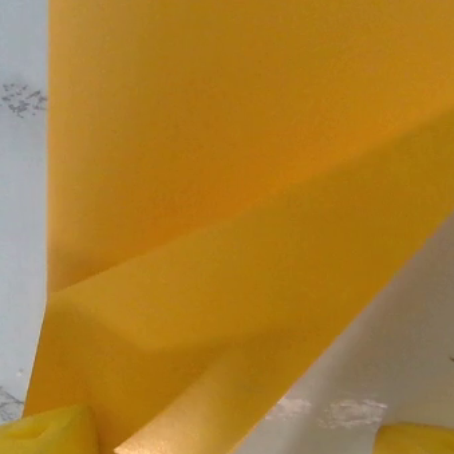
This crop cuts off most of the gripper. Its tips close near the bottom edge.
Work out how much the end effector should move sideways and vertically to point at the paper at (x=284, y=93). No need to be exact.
right: 0.01 m; up: 0.06 m
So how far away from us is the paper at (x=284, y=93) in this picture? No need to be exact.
0.08 m
